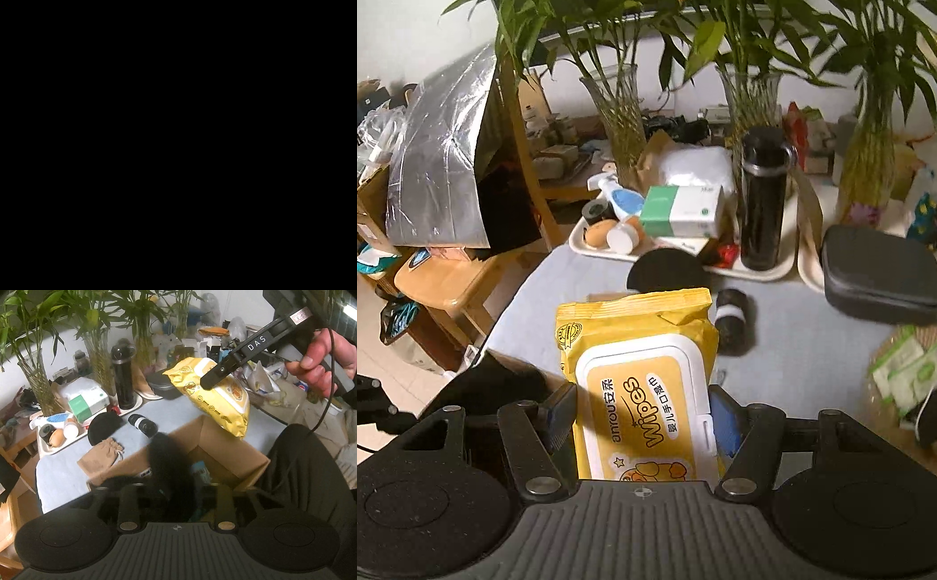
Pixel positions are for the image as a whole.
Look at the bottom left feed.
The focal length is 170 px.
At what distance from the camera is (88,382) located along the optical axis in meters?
0.566

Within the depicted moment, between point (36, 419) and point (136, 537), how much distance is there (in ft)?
2.323

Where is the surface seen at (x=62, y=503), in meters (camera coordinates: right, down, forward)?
(-0.303, 0.172, 0.337)

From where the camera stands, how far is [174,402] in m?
0.632

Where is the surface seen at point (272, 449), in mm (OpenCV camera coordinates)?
(221, 25, 337)

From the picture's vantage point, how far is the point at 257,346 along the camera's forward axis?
4.88 inches

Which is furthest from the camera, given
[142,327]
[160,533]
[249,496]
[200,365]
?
[142,327]

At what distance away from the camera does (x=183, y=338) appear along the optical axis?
28.40 inches

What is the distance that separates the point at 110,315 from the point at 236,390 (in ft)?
1.704

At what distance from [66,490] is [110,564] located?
1.452 feet

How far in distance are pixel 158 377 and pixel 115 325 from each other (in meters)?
0.280

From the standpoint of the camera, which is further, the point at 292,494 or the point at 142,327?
the point at 142,327

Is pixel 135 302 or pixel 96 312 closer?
pixel 96 312

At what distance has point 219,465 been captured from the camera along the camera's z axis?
361 mm

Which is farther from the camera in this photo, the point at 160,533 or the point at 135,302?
the point at 135,302

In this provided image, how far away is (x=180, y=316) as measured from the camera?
26.69 inches

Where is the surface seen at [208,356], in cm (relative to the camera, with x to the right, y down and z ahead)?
(15.4, -40.3, 72.9)

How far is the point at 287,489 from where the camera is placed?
270mm

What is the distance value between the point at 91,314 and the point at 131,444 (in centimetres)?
42.5

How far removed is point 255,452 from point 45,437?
60.8 centimetres

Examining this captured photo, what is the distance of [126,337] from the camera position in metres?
0.922

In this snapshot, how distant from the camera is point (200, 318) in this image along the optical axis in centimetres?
108.2

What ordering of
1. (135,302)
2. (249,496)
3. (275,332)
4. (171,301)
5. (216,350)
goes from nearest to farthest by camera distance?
(249,496) < (275,332) < (135,302) < (216,350) < (171,301)
